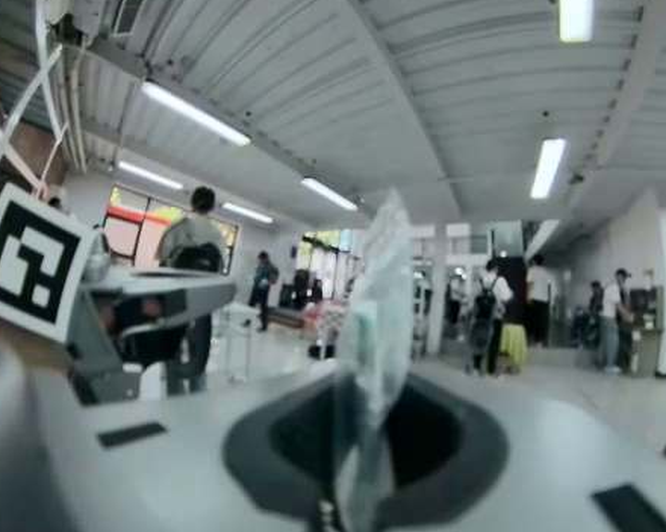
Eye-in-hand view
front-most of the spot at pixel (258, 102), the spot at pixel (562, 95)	the spot at pixel (562, 95)
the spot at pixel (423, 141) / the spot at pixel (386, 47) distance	3.4 feet
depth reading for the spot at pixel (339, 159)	10.0 feet
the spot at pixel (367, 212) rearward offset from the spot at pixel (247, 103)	8.4 feet
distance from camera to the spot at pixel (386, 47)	4.1 feet
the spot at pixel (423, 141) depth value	6.7 feet
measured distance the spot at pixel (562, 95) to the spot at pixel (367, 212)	12.7 feet
